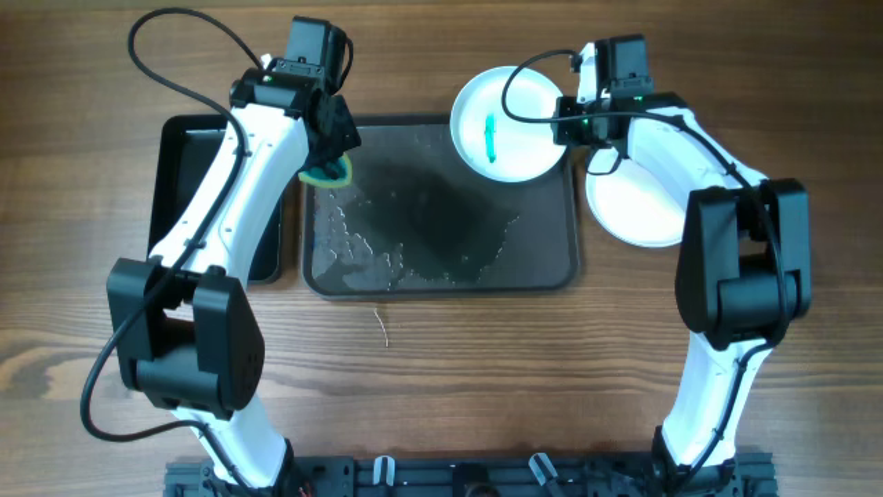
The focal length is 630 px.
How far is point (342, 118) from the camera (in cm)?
75.9
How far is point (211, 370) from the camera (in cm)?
46.5
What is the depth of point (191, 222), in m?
0.48
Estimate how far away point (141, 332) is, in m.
0.46
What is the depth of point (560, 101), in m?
0.86
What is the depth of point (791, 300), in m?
0.52
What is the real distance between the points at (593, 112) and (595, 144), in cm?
6.7
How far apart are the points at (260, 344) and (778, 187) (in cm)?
44.7
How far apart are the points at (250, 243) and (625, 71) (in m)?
0.48
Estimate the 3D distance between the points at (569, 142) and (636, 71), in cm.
15.2
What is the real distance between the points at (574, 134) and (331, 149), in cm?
33.7
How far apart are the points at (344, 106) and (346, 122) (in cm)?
1.8
